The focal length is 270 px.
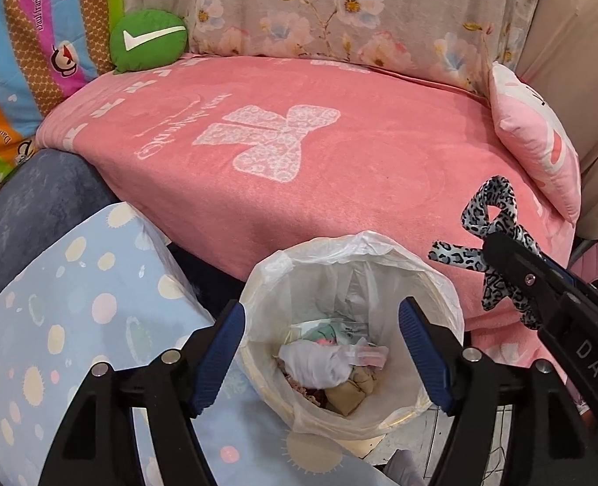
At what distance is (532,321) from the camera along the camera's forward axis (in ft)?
0.330

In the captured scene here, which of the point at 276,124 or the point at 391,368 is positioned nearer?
the point at 391,368

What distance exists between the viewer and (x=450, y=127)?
1.686 feet

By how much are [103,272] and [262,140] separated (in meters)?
0.340

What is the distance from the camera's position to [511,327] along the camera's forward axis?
0.342 meters

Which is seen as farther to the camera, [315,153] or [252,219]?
[315,153]

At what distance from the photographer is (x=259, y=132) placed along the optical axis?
0.461m

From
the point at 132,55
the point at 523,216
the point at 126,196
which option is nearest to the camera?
the point at 523,216

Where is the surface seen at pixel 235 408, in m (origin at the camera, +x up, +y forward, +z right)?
(-0.169, 0.234, -0.067)

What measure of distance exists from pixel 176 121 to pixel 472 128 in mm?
697

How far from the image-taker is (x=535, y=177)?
0.450 metres

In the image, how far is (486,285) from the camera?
0.120 metres

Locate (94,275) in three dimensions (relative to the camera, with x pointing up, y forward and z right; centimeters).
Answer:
(-5.3, 31.7, -30.6)

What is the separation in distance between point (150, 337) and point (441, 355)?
12.17 inches

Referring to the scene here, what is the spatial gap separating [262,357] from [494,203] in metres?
0.280

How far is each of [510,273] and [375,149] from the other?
0.394m

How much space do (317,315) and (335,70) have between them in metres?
0.705

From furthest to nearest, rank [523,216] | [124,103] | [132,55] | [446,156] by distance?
1. [132,55]
2. [124,103]
3. [446,156]
4. [523,216]

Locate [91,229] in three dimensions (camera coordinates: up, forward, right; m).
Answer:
(0.018, 0.373, -0.368)

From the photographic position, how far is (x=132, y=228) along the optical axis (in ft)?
1.245

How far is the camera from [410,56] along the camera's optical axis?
2.098 feet

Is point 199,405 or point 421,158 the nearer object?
point 199,405

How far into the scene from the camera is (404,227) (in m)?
0.341
